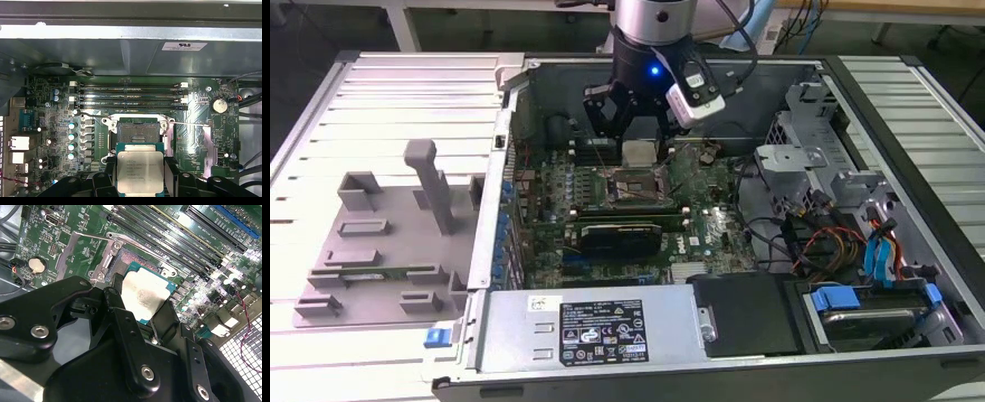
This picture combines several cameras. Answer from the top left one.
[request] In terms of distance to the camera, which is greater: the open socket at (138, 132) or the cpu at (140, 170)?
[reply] The open socket.
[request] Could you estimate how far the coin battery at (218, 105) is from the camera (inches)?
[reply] 8.9 inches.
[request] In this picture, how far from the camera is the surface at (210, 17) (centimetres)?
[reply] 8.2 centimetres.
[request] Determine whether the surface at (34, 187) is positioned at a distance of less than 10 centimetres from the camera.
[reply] No.
